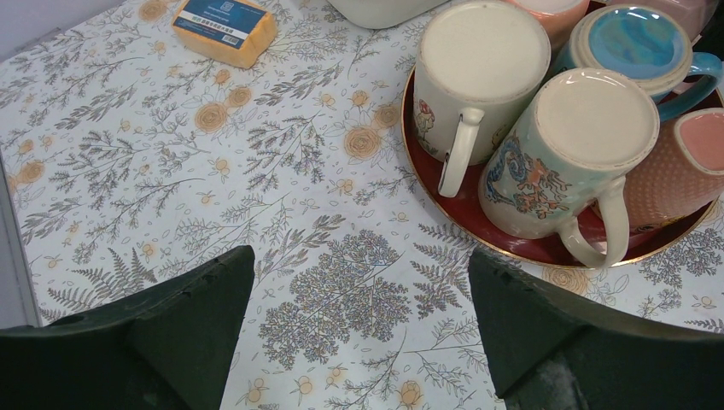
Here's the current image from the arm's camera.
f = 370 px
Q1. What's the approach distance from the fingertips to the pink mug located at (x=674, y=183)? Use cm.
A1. 10.1 cm

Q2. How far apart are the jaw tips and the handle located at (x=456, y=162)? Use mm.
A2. 165 mm

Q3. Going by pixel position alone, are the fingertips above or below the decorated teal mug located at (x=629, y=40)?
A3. below

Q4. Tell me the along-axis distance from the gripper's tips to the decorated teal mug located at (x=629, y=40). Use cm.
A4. 18.9 cm

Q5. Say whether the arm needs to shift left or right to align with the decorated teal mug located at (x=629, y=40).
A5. right

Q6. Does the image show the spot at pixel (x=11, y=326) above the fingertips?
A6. no

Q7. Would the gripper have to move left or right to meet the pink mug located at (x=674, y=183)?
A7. right

